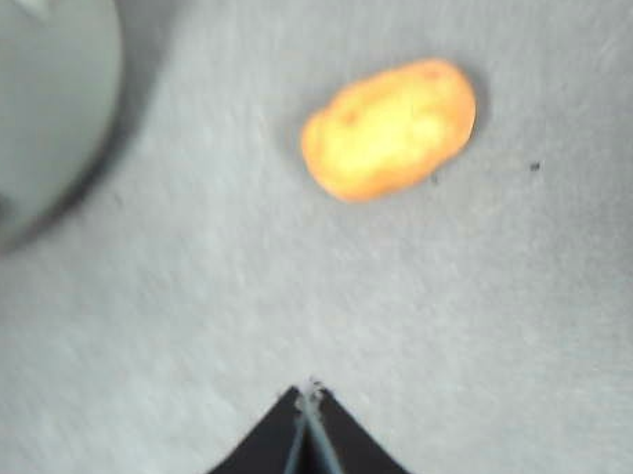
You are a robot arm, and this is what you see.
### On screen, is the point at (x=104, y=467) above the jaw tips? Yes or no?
No.

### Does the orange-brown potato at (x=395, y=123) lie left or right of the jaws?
Relative to my fingers, the orange-brown potato at (x=395, y=123) is on my right.

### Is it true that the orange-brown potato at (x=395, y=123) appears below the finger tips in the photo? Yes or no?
No.

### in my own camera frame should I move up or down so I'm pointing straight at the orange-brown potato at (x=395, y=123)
Aiming the end effector at the orange-brown potato at (x=395, y=123) requires, in the camera image, a move up.

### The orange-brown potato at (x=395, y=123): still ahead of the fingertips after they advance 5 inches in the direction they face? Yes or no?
yes

